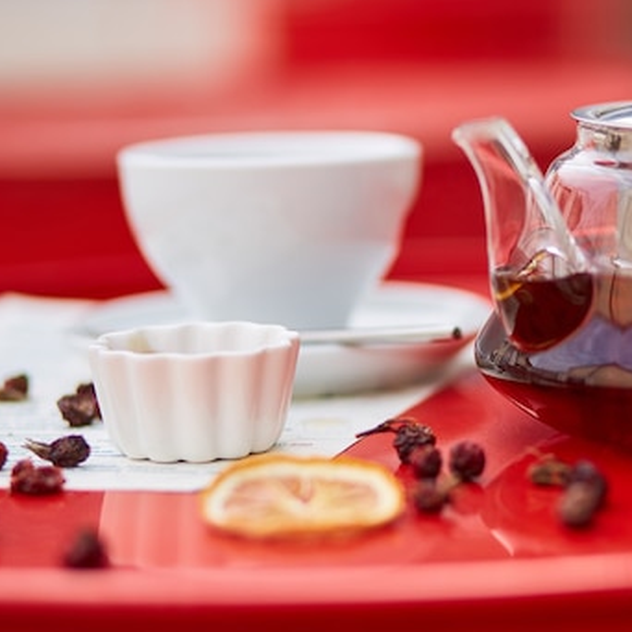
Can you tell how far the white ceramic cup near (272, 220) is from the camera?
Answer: roughly 96.6 cm
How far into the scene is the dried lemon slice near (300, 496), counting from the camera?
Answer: roughly 77.1 cm
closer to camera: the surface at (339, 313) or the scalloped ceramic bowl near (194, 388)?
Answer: the scalloped ceramic bowl near (194, 388)
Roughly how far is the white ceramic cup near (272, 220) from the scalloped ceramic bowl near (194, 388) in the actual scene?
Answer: roughly 14.6 cm
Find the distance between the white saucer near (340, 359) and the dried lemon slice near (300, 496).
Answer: roughly 16.3 cm
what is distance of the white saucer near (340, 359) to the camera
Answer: roughly 93.0 cm
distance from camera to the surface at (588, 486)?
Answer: roughly 76.5 cm
